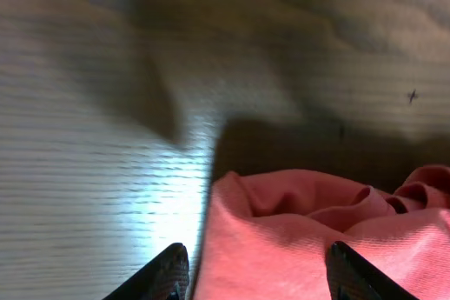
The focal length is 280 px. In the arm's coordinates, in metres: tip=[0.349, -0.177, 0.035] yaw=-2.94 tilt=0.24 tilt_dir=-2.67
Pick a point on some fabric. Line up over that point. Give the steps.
Fabric: pixel (442, 237)
Spot straight below the gripper: (251, 246)
Error right in the picture ≈ 0.072 m
Error up in the picture ≈ -0.001 m
Picture right, in the arm's axes = (cos(yaw), sin(yaw)) = (cos(-2.94), sin(-2.94)) = (-0.980, -0.200)
Picture up, in the arm's axes = (-sin(yaw), cos(yaw)) = (0.200, -0.980)
Move = error right · picture right + error up · picture up = 0.072 · (-0.980, -0.200) + (-0.001) · (0.200, -0.980) = (-0.071, -0.013) m
New position = tip + move = (0.349, -0.177) + (-0.071, -0.013) = (0.278, -0.190) m
Distance to move = √((-0.071)² + (-0.013)²) = 0.072 m
Lined up already (within 0.02 m)? 0.072 ≥ 0.02, so no
